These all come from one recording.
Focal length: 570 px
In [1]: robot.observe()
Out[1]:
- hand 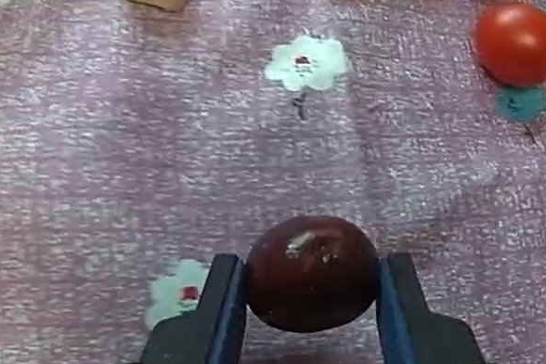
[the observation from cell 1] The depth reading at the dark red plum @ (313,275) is 4.3 inches.
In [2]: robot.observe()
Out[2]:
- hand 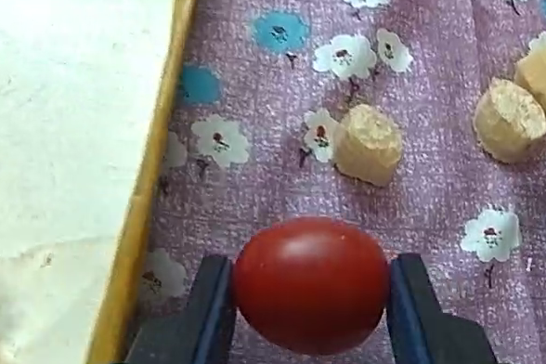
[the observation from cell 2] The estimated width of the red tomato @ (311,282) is 1.2 inches.
